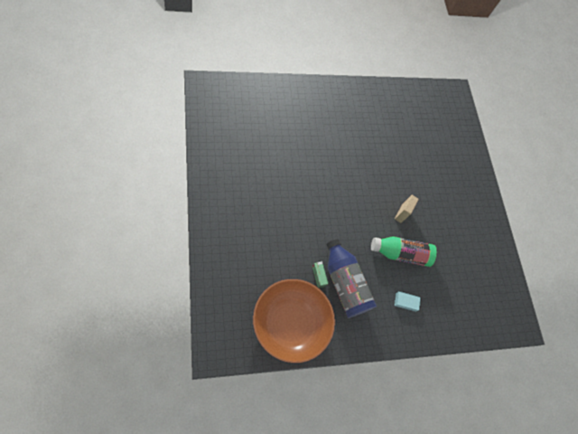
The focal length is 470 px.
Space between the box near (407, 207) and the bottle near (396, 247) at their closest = 5.2 centimeters
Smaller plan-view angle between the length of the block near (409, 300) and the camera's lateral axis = 13°
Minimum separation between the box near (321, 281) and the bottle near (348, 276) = 0.8 centimeters
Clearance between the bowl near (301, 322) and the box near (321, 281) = 2.3 centimeters
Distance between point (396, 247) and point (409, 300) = 12.1 centimeters
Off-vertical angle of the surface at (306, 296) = 45°
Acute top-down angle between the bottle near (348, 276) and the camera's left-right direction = 69°
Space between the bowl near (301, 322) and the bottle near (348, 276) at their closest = 3.1 centimeters
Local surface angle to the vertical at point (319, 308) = 43°
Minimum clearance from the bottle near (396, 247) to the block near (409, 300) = 7.1 centimeters
